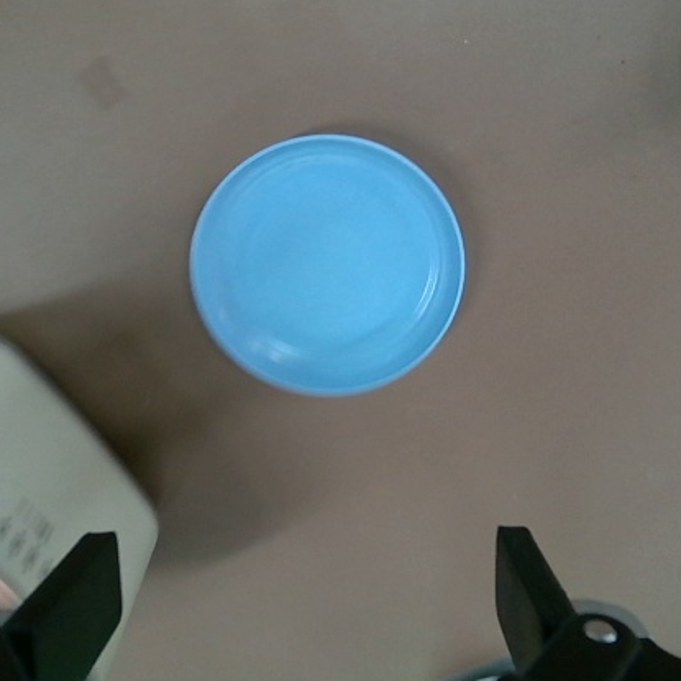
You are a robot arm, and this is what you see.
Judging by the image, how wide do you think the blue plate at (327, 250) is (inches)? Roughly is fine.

Best guess: 8 in.

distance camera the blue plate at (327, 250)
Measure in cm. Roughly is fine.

Maybe 47 cm.

